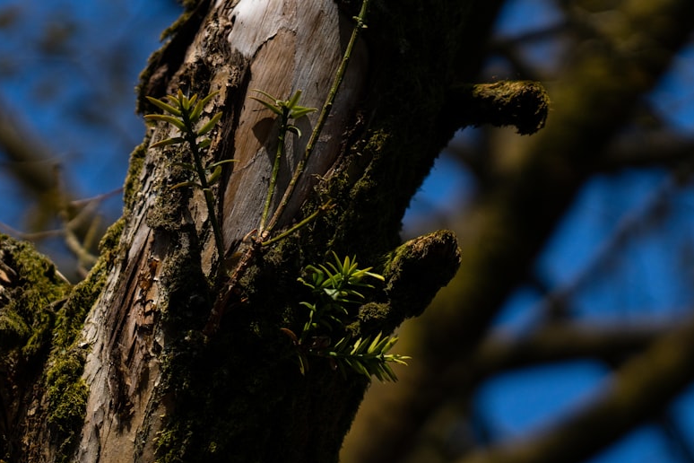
Whats the length of the small green sprout at pixel <195, 145>
Give it in centimetres. Format: JSON
=> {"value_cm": 10.0}
Please tell me the depth of the small green sprout at pixel <195, 145> as seen from the camera. Give it in centimetres. Format: JSON
=> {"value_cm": 58.8}
